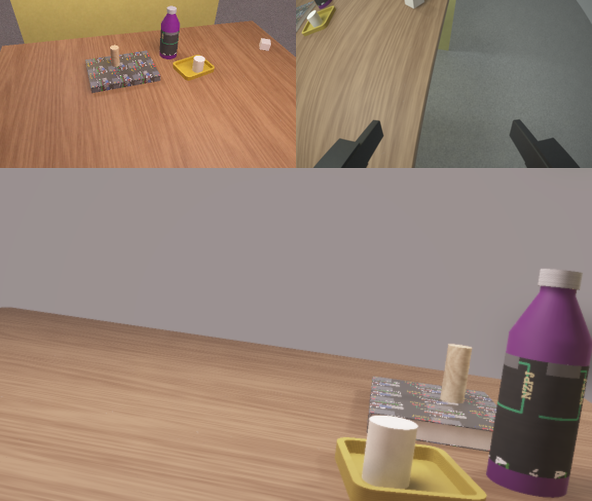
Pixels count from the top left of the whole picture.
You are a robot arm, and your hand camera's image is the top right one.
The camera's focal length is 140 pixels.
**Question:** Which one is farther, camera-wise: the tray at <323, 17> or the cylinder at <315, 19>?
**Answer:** tray

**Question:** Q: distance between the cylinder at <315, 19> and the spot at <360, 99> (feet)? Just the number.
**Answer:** 1.0

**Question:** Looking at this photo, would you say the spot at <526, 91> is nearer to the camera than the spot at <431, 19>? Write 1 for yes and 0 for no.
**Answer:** 0

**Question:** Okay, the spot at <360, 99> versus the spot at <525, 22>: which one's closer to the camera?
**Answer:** spot at <360, 99>

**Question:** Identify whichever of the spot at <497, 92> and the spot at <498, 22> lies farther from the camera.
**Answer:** spot at <498, 22>

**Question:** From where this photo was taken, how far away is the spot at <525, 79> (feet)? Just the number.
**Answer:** 4.3

